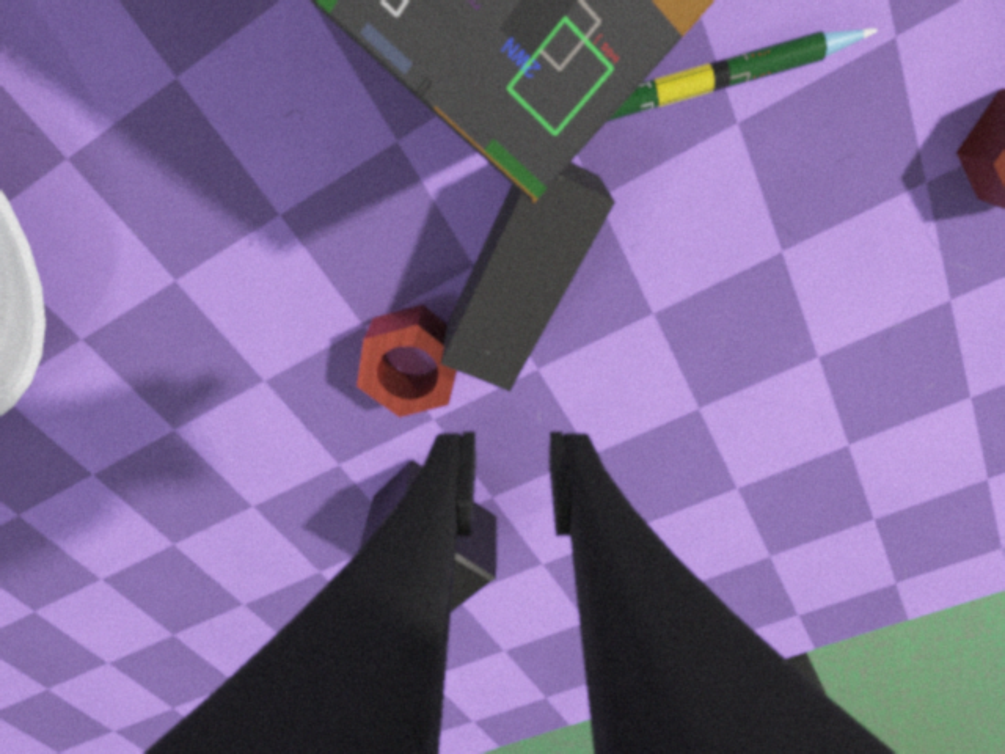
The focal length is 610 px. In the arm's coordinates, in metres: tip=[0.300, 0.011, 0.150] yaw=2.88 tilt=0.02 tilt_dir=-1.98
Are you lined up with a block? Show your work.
Block: pixel (523, 275)
Spot straight below the gripper: (508, 257)
Offset right in the picture: about 0.004 m
Offset up in the picture: about -0.005 m
Picture right, in the arm's axes = (cos(yaw), sin(yaw)) = (cos(2.88), sin(2.88)) = (-0.966, 0.259)
Picture up, in the arm's axes = (-sin(yaw), cos(yaw)) = (-0.259, -0.966)
Move = offset right * picture right + offset up * picture up = 0.004 * (-0.966, 0.259) + (-0.005) * (-0.259, -0.966) = (-0.003, 0.006) m
Goal = tip + move = (0.300, 0.011) + (-0.003, 0.006) = (0.297, 0.017) m
Distance to move = sqrt((-0.003)^2 + 0.006^2) = 0.007 m
Lined up (within 0.02 m)? 0.007 < 0.02, so yes
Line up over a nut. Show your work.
Nut: pixel (401, 384)
Spot straight below the gripper: (508, 257)
Offset right in the picture: about -0.038 m
Offset up in the picture: about -0.055 m
Picture right, in the arm's axes = (cos(yaw), sin(yaw)) = (cos(2.88), sin(2.88)) = (-0.966, 0.259)
Picture up, in the arm's axes = (-sin(yaw), cos(yaw)) = (-0.259, -0.966)
Move = offset right * picture right + offset up * picture up = -0.038 * (-0.966, 0.259) + (-0.055) * (-0.259, -0.966) = (0.051, 0.043) m
Goal = tip + move = (0.300, 0.011) + (0.051, 0.043) = (0.351, 0.054) m
Distance to move = sqrt(0.051^2 + 0.043^2) = 0.067 m
Lined up before the move (within 0.02 m)? 0.067 >= 0.02, so no
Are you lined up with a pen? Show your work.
Pen: pixel (738, 69)
Spot straight below the gripper: (508, 257)
Offset right in the picture: about 0.064 m
Offset up in the picture: about 0.045 m
Picture right, in the arm's axes = (cos(yaw), sin(yaw)) = (cos(2.88), sin(2.88)) = (-0.966, 0.259)
Picture up, in the arm's axes = (-sin(yaw), cos(yaw)) = (-0.259, -0.966)
Move = offset right * picture right + offset up * picture up = 0.064 * (-0.966, 0.259) + 0.045 * (-0.259, -0.966) = (-0.073, -0.027) m
Goal = tip + move = (0.300, 0.011) + (-0.073, -0.027) = (0.227, -0.016) m
Distance to move = sqrt((-0.073)^2 + (-0.027)^2) = 0.078 m
Lined up (within 0.02 m)? 0.078 >= 0.02, so no
